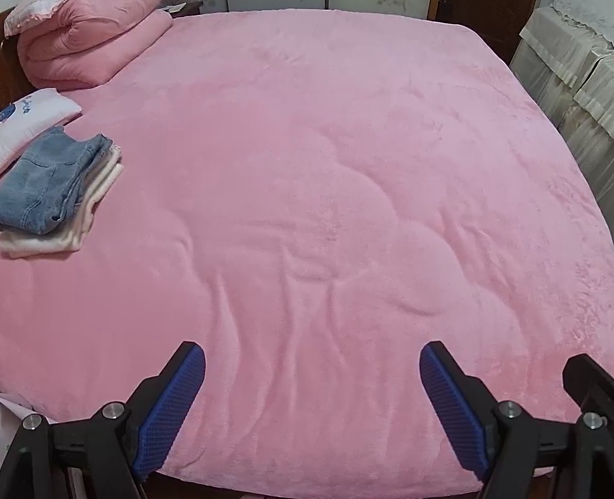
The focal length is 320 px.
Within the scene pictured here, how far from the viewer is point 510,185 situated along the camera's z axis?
63.2 centimetres

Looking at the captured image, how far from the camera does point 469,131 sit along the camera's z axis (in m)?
0.74

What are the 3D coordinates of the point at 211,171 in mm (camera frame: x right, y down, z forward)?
(-203, -166, 644)

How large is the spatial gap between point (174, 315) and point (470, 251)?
525 millimetres

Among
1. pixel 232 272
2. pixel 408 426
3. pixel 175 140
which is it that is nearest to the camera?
pixel 408 426

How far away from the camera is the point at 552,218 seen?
58.0cm

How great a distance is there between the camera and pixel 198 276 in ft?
1.66

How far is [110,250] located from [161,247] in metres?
0.12

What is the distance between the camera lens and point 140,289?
493 millimetres

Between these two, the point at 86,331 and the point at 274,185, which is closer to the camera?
the point at 86,331

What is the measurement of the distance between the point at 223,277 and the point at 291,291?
114mm

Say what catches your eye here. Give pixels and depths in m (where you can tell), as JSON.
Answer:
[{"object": "pink bed", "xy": [322, 188], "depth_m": 0.610}, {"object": "small white pillow", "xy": [22, 123]}]

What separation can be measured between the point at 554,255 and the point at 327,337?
0.51 m

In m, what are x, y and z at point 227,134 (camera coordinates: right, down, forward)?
(-0.193, -0.277, 0.715)

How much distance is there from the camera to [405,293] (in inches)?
19.19

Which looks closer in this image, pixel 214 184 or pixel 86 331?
pixel 86 331

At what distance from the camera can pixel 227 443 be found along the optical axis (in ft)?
1.20

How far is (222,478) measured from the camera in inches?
13.55
